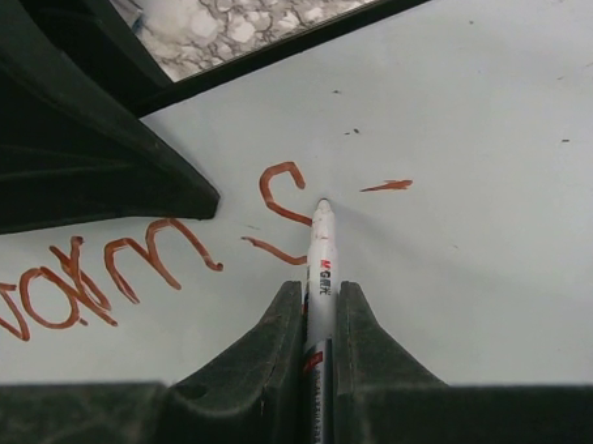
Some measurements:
Quick one: the surface at x=319, y=303 nearer the lens than the surface at x=73, y=342? Yes or no? Yes
The surface at x=440, y=92 nearer to the lens than the surface at x=426, y=233? Yes or no? Yes
i need the depth for the surface at x=122, y=196 About 17.5 centimeters
What is the distance between the surface at x=122, y=196 and the surface at x=440, y=92, measured point to point? About 11.1 centimeters
How far does the surface at x=327, y=361 lie from the point of view of this shot? About 9.6 centimeters
